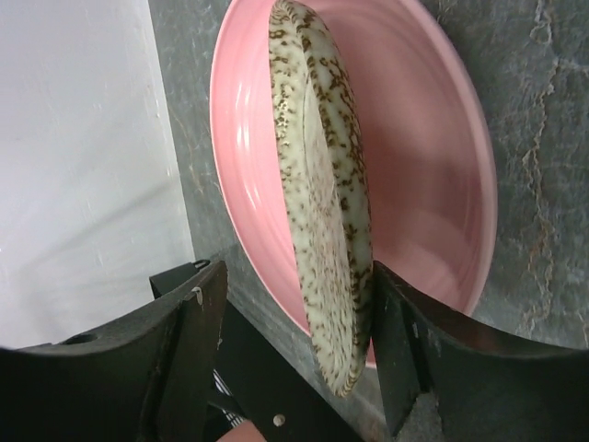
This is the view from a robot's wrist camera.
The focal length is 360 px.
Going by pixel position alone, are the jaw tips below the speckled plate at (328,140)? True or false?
True.
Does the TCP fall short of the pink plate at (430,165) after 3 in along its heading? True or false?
False.
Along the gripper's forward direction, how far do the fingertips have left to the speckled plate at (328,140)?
1.2 cm.
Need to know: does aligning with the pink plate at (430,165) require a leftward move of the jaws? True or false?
False.
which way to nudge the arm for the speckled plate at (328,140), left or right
Right.
